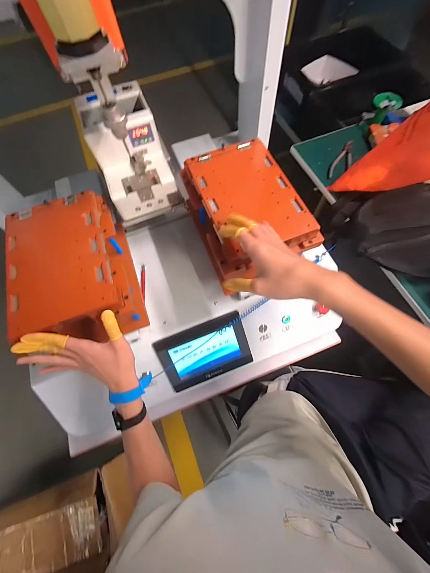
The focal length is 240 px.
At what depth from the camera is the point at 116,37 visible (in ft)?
1.008

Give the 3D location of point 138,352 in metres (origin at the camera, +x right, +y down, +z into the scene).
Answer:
(-0.166, 0.144, 0.520)

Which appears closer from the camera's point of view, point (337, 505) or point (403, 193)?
point (337, 505)

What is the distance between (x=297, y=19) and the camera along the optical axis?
1.280 m

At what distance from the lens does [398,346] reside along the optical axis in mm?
272

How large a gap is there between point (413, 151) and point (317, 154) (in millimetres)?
243

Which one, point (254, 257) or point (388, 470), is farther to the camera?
point (388, 470)

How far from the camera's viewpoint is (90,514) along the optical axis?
799 millimetres

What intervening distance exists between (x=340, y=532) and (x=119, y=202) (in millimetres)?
586

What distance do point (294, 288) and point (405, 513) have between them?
0.534m

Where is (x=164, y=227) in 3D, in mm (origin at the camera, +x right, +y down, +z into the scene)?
(-132, -155, 628)

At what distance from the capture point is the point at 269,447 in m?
0.473

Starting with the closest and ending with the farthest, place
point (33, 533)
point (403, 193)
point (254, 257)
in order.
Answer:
point (254, 257) < point (403, 193) < point (33, 533)

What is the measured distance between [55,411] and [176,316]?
13.03 inches

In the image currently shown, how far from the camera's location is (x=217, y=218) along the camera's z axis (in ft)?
1.394

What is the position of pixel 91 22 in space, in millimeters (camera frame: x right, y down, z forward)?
(-134, -287, 261)

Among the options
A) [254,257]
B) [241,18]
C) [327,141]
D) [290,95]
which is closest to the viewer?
[254,257]

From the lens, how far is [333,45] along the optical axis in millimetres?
1103

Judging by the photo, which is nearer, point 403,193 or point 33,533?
point 403,193

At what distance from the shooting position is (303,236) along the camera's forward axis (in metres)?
0.432

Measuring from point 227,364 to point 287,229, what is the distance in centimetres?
34.6

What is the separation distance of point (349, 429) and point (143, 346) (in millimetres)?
477

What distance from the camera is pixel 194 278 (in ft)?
1.872
